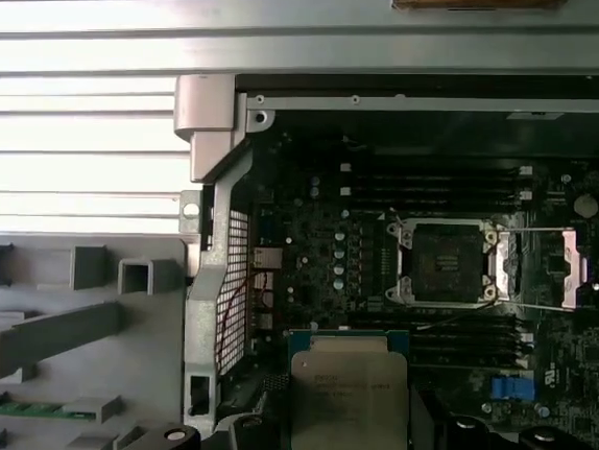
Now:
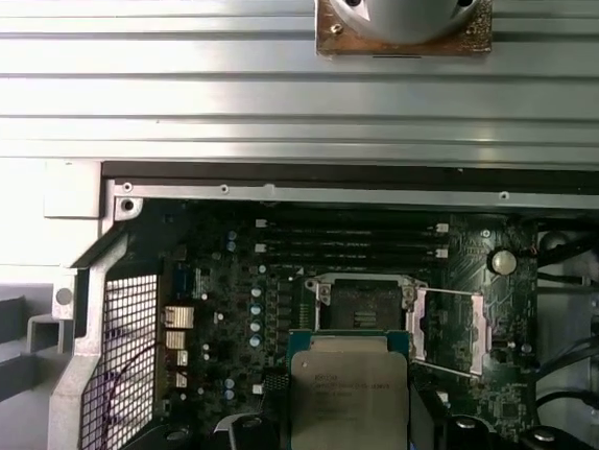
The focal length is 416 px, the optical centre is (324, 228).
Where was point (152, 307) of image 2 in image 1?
[245, 246]
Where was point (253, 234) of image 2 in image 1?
[334, 180]
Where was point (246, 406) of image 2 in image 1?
hidden
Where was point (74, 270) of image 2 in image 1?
[200, 186]
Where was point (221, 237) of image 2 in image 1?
[303, 184]
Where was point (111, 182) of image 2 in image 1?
[243, 95]
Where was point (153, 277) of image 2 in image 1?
[245, 216]
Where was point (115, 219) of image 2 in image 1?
[246, 131]
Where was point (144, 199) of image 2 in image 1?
[276, 112]
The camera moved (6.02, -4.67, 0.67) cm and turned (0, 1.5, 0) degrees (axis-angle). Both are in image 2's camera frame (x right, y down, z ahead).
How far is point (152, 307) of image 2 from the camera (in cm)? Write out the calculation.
Match in image 1: (245, 246)
Lens distortion: small
Corrected for the turn = (245, 246) rotated by (0, -1.5, 0) degrees = (234, 246)
Parallax in x = 234 − 152 = 82 px
Pixels from centre = 234 − 324 = -90 px
Depth = (focal length × move right − pixels from centre × move ahead) ÷ parallax = (416 × 6.02 − (-90) × 0.67) ÷ 82 = (2504.32 − (-60.3)) ÷ 82 = 2564.62 ÷ 82 = 31.3 cm
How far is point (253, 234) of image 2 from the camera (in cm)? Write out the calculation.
Match in image 1: (334, 180)
Lens distortion: small
Corrected for the turn = (334, 180) rotated by (0, -1.5, 0) degrees = (323, 180)
Parallax in x = 323 − 253 = 70 px
Pixels from centre = 323 − 324 = -1 px
Depth = (focal length × move right − pixels from centre × move ahead) ÷ parallax = (416 × 6.02 − (-1) × 0.67) ÷ 70 = (2504.32 − (-0.67)) ÷ 70 = 2504.99 ÷ 70 = 35.8 cm
